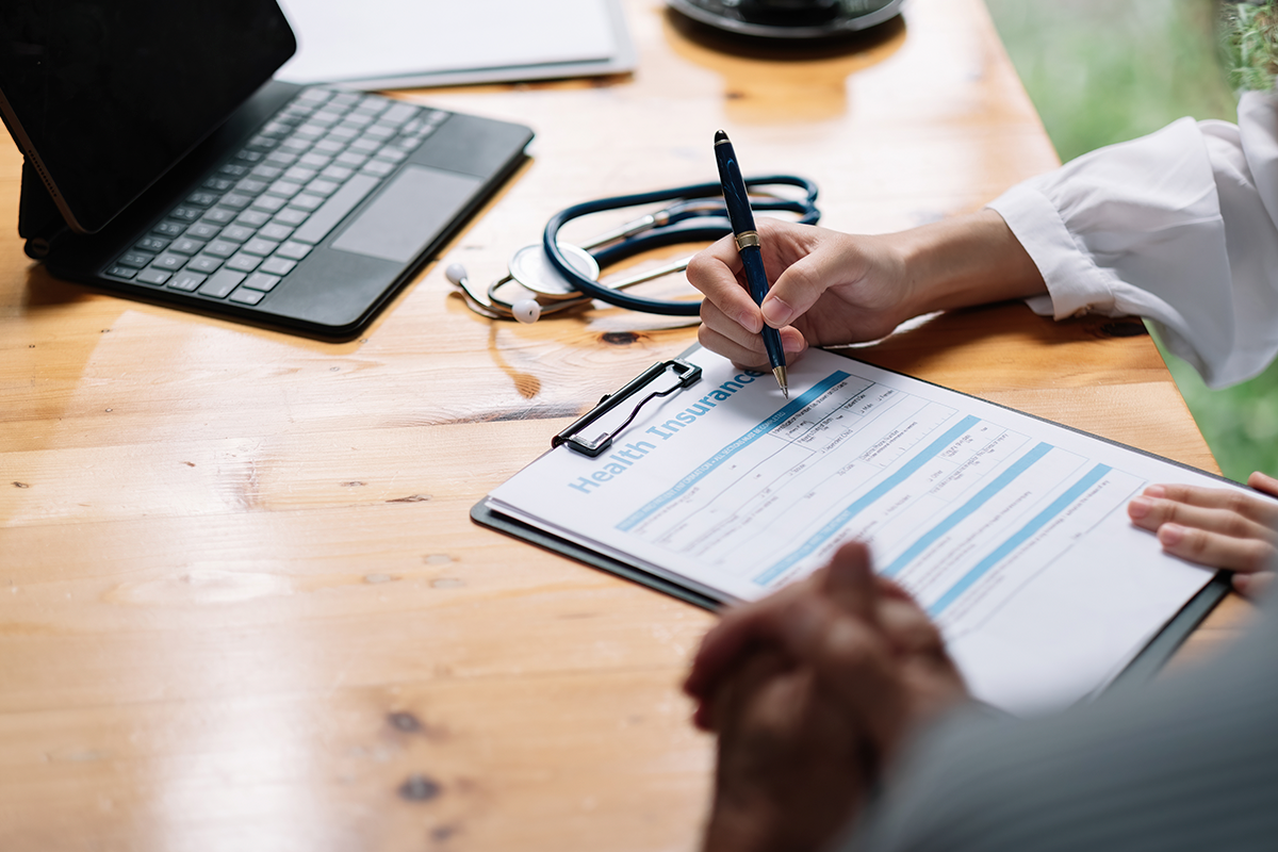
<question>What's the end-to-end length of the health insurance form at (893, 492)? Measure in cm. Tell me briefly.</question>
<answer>Somewhere around 31.2cm.</answer>
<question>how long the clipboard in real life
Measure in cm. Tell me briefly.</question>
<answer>close to 34.1cm</answer>
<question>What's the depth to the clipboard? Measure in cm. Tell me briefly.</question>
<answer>I'd estimate 62.5cm.</answer>
